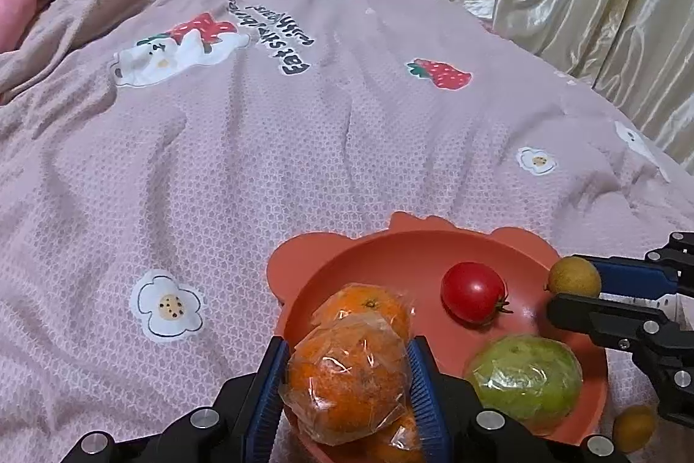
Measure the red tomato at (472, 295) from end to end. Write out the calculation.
Actual size ≈ 3.2 cm
Endpoints: (450, 317), (496, 272)
Apparent size = sqrt((496 - 450)^2 + (317 - 272)^2) = 64 px
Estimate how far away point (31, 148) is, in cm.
18.5
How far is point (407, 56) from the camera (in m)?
0.340
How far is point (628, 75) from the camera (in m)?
1.018
